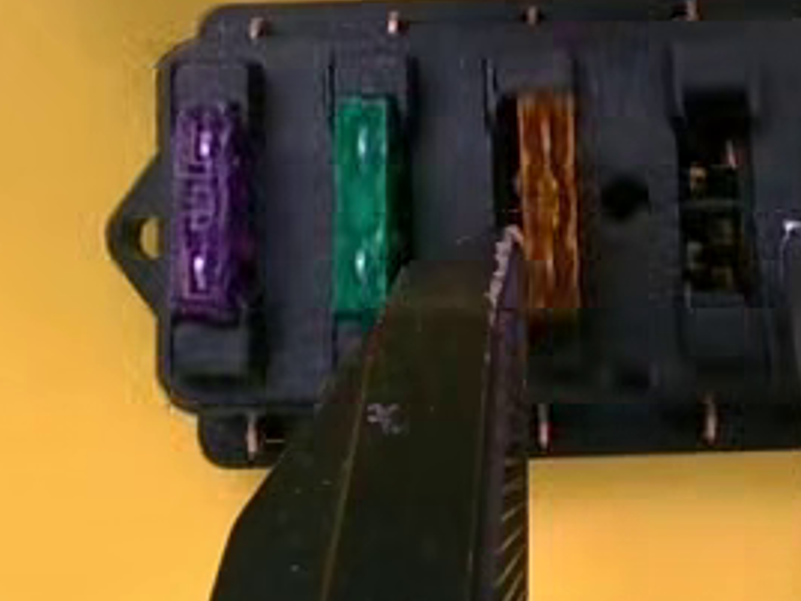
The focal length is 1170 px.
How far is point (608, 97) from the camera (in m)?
0.111
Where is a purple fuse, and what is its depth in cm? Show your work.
Position in the image: (210, 276)
Opposite edges: (212, 106), (212, 321)
Size in the image = 321 - 106 = 215 px
Actual size ~ 2.0 cm
Distance = focal length * actual size / size in the image = 1170 * 2.0 / 215 = 10.9 cm
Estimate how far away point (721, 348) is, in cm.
10.8
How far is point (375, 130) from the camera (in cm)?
10.7
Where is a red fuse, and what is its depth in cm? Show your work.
Position in the image: (548, 156)
Opposite edges: (545, 93), (551, 311)
Size in the image = sqrt((551 - 545)**2 + (311 - 93)**2) = 218 px
Actual size ~ 2.0 cm
Distance = focal length * actual size / size in the image = 1170 * 2.0 / 218 = 10.7 cm
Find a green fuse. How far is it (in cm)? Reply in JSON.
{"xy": [363, 118], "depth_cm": 10.7}
